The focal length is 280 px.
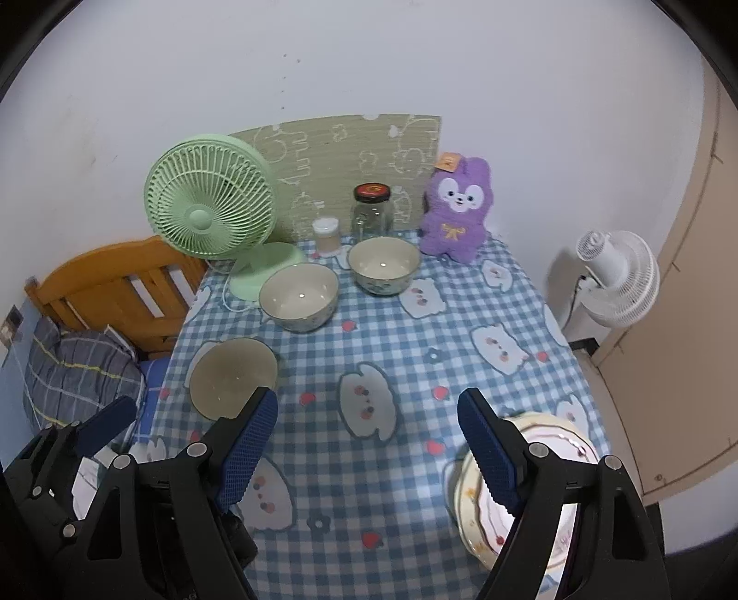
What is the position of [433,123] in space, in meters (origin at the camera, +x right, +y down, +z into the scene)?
(0.131, -0.383, 0.455)

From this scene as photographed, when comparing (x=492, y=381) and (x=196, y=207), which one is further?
(x=492, y=381)

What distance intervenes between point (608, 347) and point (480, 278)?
3.743 ft

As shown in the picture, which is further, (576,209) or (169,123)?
(576,209)

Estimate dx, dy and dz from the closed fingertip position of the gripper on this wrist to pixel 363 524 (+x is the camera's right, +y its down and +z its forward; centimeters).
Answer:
(-0.5, 20.1, 13.5)

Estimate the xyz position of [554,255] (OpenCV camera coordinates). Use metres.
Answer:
(0.579, -0.193, 0.727)

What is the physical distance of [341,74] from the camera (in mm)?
368

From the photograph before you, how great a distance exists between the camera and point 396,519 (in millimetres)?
266

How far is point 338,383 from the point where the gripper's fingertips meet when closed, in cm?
27.4

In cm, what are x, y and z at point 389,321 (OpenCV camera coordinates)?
(3.6, 0.7, 46.7)

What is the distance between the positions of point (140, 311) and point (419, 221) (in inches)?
34.24

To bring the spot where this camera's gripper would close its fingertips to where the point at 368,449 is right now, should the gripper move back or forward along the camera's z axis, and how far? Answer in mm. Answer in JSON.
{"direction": "forward", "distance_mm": 199}

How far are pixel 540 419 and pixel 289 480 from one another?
320 millimetres

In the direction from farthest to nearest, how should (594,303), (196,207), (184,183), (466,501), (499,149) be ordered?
1. (594,303)
2. (499,149)
3. (196,207)
4. (184,183)
5. (466,501)

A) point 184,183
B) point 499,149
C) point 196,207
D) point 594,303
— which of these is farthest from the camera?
point 594,303

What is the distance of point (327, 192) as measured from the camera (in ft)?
1.817

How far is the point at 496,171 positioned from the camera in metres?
0.536

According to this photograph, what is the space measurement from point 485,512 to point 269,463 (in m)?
0.264

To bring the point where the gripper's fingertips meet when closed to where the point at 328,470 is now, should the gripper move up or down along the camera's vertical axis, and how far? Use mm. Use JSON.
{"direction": "down", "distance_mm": 150}

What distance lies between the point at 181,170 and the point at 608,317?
3.097 feet

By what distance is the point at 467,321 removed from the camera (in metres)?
0.460

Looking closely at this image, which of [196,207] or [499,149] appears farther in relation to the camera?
[499,149]

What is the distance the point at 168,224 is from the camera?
327 mm

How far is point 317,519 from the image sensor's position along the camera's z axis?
0.881 feet

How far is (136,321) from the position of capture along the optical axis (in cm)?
72.0

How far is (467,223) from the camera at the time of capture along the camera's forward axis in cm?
50.7

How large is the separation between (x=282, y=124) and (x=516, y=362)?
58.6 centimetres
